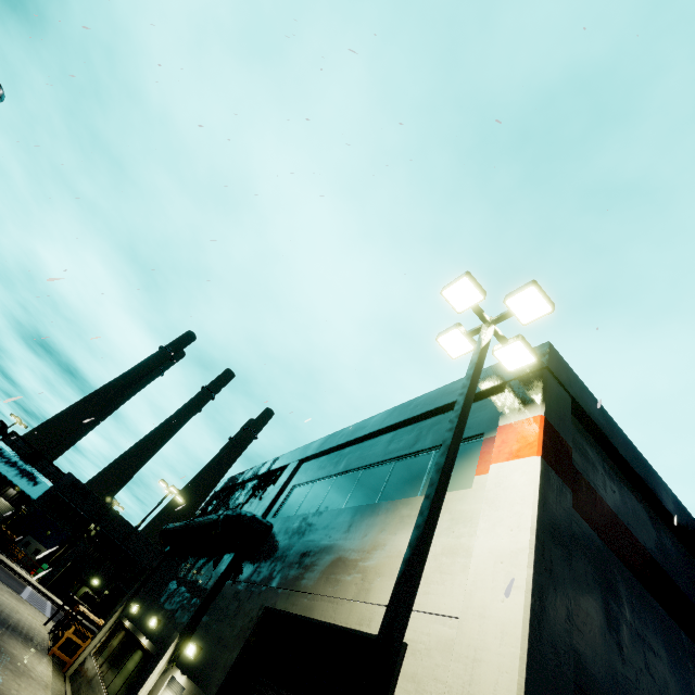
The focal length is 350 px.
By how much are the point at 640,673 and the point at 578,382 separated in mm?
5191

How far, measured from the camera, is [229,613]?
387 inches

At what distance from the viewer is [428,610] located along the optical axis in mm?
5402

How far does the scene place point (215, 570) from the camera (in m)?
12.5

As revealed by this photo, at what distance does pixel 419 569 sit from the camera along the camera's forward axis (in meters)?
3.76

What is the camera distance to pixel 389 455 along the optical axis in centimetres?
1019

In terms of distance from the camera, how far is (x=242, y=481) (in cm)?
2006

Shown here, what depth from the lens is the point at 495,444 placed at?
689 cm

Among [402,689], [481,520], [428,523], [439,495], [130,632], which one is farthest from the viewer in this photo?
[130,632]

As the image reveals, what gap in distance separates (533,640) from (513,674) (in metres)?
0.47

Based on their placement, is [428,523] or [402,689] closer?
[428,523]

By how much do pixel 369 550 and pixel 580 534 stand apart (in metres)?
4.03

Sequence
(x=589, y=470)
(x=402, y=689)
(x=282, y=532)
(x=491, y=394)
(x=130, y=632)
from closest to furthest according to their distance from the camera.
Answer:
1. (x=402, y=689)
2. (x=589, y=470)
3. (x=491, y=394)
4. (x=282, y=532)
5. (x=130, y=632)

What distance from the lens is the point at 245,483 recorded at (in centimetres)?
1997

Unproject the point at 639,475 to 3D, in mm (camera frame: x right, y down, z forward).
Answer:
(6811, 2981, 8117)

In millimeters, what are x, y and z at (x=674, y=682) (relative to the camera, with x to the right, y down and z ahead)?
(5517, 5645, 5855)

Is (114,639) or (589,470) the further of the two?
(114,639)

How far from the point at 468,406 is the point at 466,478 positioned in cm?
252

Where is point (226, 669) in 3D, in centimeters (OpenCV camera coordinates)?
(-277, 737, 795)

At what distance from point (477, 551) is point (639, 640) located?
333 centimetres

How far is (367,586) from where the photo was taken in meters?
6.74

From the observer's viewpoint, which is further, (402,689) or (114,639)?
(114,639)

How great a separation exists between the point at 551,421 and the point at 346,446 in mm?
7804
